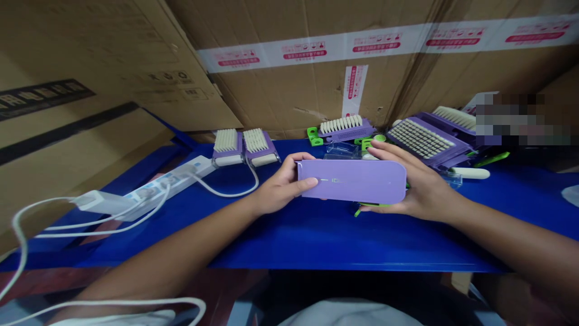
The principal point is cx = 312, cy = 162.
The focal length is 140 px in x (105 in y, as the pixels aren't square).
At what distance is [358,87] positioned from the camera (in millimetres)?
331

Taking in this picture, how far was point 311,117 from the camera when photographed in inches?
15.85

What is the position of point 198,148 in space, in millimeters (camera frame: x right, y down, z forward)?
(-380, -62, 476)

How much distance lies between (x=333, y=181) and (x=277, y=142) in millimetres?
305

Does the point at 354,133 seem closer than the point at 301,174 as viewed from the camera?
No

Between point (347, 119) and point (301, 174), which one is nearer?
point (301, 174)

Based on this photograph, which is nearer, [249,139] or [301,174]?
[301,174]

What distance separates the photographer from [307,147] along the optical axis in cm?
40.5

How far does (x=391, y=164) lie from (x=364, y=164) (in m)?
0.031

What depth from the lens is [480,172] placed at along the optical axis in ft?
0.953

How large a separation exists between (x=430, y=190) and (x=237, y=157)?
0.388 m

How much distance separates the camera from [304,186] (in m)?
0.194

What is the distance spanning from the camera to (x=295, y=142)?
436mm

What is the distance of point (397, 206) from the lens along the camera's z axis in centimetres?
18.5

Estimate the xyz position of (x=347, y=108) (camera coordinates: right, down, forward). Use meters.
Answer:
(0.091, -0.189, 0.382)

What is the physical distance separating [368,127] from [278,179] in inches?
11.28

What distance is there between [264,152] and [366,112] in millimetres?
308

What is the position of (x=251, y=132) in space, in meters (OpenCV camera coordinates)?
(-0.170, -0.107, 0.395)

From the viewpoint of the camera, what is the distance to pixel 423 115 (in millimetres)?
348

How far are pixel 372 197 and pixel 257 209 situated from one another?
0.509ft

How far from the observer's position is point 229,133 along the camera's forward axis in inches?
15.82
